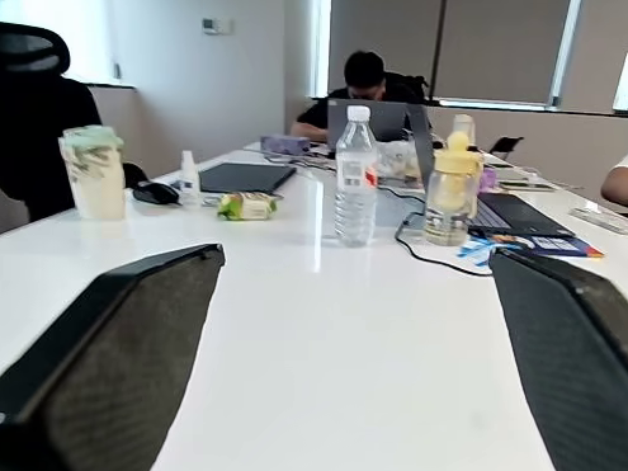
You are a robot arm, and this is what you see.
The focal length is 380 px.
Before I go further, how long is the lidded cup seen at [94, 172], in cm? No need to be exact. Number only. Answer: 16
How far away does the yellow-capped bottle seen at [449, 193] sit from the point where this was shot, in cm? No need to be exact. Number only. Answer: 66
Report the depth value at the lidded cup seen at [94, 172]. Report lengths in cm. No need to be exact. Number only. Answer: 65
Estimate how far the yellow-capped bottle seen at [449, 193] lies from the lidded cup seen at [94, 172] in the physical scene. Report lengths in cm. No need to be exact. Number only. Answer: 60
